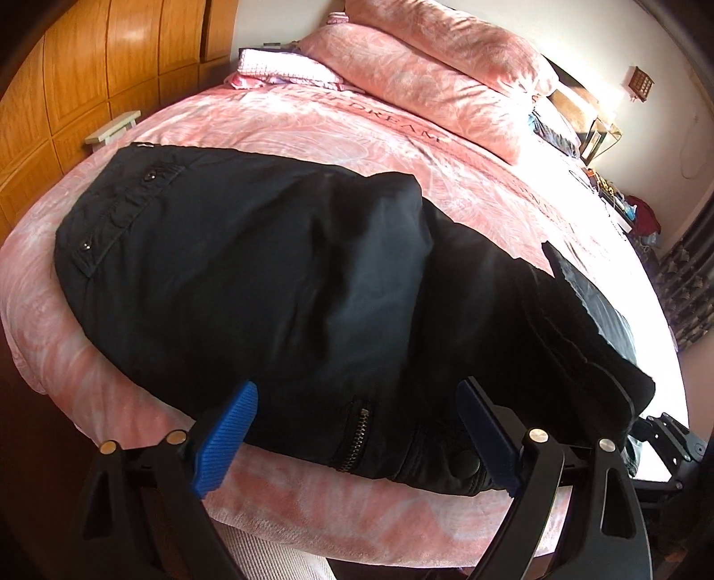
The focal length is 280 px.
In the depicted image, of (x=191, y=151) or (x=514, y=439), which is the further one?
(x=191, y=151)

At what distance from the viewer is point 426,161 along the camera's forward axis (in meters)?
0.385

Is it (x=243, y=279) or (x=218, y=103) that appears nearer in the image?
(x=243, y=279)

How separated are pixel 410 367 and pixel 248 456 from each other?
0.103m

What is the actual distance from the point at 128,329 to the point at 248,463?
102 mm

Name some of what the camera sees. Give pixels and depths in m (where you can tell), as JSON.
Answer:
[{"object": "cluttered bedside table", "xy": [621, 203]}, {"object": "wooden wardrobe", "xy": [89, 75]}, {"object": "zipper pocket", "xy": [354, 439], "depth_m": 0.121}, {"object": "pink bed", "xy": [312, 130], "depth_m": 0.357}]

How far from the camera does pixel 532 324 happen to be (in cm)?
15.5

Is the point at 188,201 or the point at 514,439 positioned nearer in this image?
the point at 514,439

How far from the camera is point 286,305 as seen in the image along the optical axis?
0.459 feet

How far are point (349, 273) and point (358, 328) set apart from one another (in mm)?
30

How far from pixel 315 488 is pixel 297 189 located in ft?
0.621

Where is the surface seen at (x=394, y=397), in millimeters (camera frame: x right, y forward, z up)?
(19, 135, -48)

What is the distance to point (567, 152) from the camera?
42.07 inches

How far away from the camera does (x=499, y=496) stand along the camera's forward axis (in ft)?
0.471

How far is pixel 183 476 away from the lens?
0.161 ft

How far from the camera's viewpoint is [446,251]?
7.64 inches

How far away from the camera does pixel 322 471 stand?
13.3cm

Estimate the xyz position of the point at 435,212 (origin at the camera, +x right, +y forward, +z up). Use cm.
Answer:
(6.9, 22.7, 8.1)
